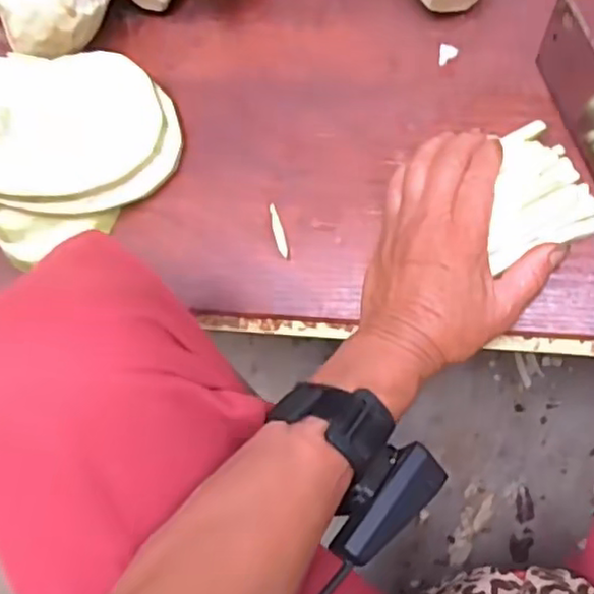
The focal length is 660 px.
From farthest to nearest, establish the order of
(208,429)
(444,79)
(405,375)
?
(444,79)
(405,375)
(208,429)

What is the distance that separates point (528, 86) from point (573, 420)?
0.36 meters

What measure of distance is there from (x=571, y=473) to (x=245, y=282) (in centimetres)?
38.8

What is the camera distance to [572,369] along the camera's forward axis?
0.62 metres

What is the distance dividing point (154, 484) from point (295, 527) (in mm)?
62

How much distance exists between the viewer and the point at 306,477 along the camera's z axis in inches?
12.04

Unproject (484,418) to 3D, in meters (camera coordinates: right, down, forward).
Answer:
(0.192, 0.122, 0.642)

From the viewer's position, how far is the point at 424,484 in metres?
0.36

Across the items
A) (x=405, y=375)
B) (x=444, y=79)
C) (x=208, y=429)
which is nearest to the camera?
(x=208, y=429)

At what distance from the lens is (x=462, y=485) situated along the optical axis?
636mm

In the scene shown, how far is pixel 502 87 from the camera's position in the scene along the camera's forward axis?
1.351ft

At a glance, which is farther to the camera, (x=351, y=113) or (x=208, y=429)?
(x=351, y=113)

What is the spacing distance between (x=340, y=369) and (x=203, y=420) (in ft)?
0.26

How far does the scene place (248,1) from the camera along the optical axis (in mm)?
471

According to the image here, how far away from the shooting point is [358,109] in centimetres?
43.7

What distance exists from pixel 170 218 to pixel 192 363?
15.8cm

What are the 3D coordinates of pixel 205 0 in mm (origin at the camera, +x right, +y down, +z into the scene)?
(-58, -207, 481)

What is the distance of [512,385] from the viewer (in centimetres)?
63.8

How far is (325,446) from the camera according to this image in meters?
0.32

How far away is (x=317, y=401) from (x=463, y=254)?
0.11 metres

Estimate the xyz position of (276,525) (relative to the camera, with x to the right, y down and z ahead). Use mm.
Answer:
(-6, 95, 285)
